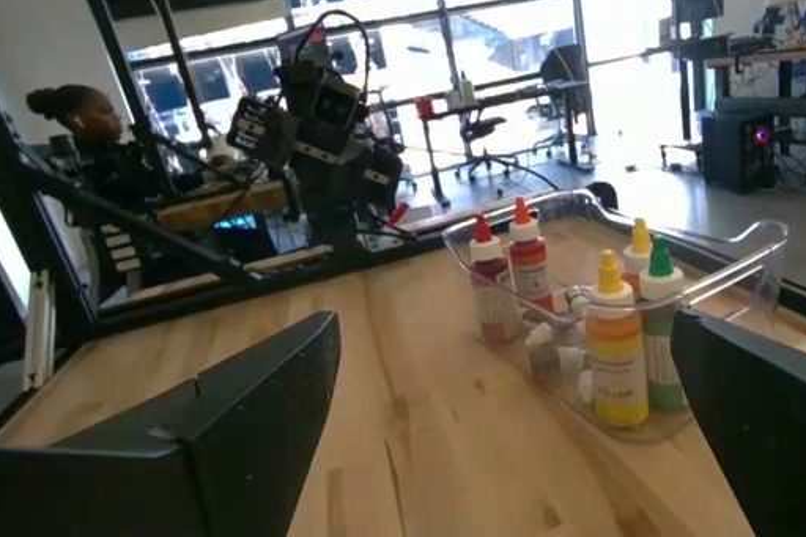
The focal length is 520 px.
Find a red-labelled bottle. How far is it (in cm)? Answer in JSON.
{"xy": [491, 270], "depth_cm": 46.2}
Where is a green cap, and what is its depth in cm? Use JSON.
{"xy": [663, 270], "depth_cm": 33.3}
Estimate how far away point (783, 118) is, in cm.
339.6
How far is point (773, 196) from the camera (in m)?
3.26
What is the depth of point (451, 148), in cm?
483.5
